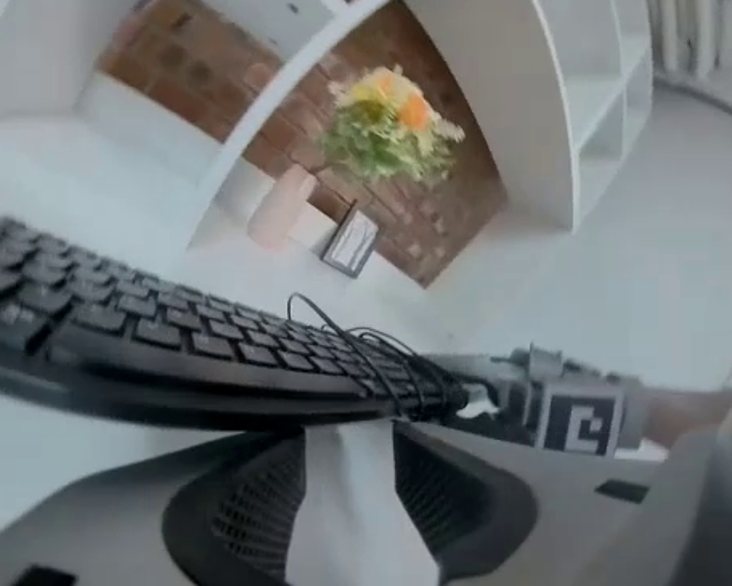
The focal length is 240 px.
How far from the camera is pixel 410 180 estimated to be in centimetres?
61.1

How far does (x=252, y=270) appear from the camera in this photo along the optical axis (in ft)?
0.848

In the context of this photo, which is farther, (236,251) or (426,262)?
(426,262)

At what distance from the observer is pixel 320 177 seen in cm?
50.3

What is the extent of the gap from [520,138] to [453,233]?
0.404m

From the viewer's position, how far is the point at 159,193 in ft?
0.696

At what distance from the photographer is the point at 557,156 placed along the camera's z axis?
39.0cm

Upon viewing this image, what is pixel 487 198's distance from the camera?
78.5 cm

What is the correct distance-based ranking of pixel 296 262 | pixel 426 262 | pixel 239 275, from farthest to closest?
pixel 426 262
pixel 296 262
pixel 239 275

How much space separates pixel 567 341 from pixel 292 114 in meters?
0.788

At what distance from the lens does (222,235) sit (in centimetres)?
26.1

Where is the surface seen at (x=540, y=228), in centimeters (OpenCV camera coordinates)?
(50.4, -18.8, 61.8)

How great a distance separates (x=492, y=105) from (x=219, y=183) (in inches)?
21.43

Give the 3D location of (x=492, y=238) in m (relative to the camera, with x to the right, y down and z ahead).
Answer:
(0.393, -0.171, 0.710)

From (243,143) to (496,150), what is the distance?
0.627m

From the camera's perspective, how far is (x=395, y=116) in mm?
217

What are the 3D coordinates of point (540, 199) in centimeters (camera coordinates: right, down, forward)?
(47.7, -25.6, 57.1)

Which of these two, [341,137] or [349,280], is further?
[349,280]

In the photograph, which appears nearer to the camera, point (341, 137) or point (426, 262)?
point (341, 137)

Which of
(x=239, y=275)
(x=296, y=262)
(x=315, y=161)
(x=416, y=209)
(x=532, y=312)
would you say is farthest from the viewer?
(x=416, y=209)

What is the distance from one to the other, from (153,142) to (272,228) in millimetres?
239

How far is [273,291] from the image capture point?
0.851 ft

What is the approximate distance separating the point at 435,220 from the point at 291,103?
524 millimetres
